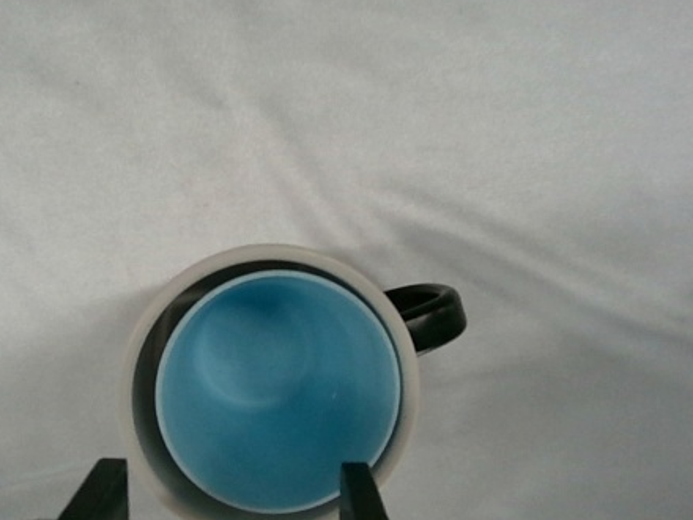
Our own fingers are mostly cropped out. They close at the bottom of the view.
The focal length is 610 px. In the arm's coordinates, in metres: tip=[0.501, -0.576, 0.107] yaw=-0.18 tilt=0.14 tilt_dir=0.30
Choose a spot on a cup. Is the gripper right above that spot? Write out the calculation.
Cup: at (274, 372)
Going straight down, the gripper lands at: (226, 465)
Gap right in the picture: about 0.023 m
Gap up in the picture: about 0.018 m
Picture right, in the arm's axes = (cos(yaw), sin(yaw)) = (cos(-0.18), sin(-0.18)) = (0.984, -0.179)
Picture up, in the arm's axes = (-sin(yaw), cos(yaw)) = (0.179, 0.984)
Move = gap right * picture right + gap up * picture up = 0.023 * (0.984, -0.179) + 0.018 * (0.179, 0.984) = (0.026, 0.014) m
Goal = tip + move = (0.501, -0.576) + (0.026, 0.014) = (0.527, -0.562) m
Length of the move = sqrt(0.026^2 + 0.014^2) = 0.030 m
Lined up (within 0.02 m)? 0.030 >= 0.02, so no
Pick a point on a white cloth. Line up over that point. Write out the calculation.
White cloth: at (40, 100)
Going straight down, the gripper lands at: (226, 465)
Gap right in the picture: about -0.074 m
Gap up in the picture: about 0.136 m
Picture right, in the arm's axes = (cos(yaw), sin(yaw)) = (cos(-0.18), sin(-0.18)) = (0.984, -0.179)
Picture up, in the arm's axes = (-sin(yaw), cos(yaw)) = (0.179, 0.984)
Move = gap right * picture right + gap up * picture up = -0.074 * (0.984, -0.179) + 0.136 * (0.179, 0.984) = (-0.048, 0.147) m
Goal = tip + move = (0.501, -0.576) + (-0.048, 0.147) = (0.453, -0.429) m
Length of the move = sqrt((-0.048)^2 + 0.147^2) = 0.155 m
Lined up already (within 0.02 m)? 0.155 >= 0.02, so no
